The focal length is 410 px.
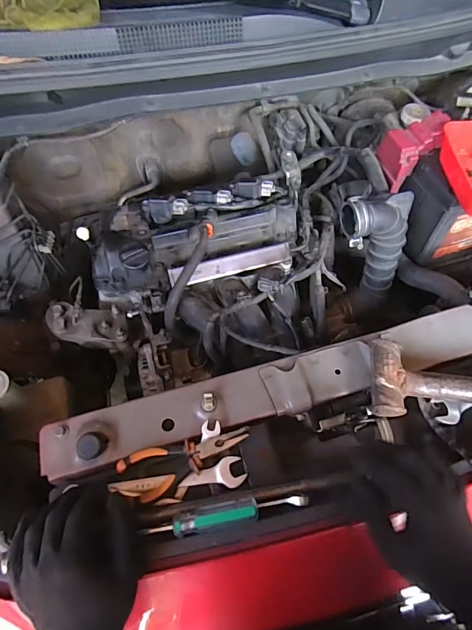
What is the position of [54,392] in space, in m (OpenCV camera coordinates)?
(-0.293, 0.124, 0.672)

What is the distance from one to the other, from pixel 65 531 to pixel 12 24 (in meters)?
0.68

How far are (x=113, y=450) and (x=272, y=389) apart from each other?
8.19 inches

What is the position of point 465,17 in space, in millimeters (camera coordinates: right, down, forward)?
(417, -539, 714)

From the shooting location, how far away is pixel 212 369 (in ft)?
2.26

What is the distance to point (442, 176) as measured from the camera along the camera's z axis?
26.22 inches

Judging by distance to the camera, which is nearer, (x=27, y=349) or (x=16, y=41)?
(x=16, y=41)

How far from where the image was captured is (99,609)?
0.37 metres

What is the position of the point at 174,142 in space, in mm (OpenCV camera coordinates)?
(-136, -383, 898)

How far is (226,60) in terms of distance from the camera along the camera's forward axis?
2.119ft

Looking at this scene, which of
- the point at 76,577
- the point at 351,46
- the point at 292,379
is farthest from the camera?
the point at 351,46

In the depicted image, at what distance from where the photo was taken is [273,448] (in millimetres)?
516

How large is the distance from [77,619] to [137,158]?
820 mm

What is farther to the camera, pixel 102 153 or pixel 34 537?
pixel 102 153

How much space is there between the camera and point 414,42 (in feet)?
2.33

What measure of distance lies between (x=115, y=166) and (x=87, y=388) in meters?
0.50

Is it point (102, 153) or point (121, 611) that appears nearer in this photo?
point (121, 611)

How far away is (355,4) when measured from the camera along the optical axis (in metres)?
0.68

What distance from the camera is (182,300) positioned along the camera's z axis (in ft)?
2.20

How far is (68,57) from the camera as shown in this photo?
0.59 meters

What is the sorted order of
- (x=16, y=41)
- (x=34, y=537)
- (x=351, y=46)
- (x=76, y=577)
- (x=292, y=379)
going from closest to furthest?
(x=76, y=577), (x=34, y=537), (x=292, y=379), (x=16, y=41), (x=351, y=46)

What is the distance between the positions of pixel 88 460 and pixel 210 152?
72.0 centimetres

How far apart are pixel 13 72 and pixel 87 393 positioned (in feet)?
1.70
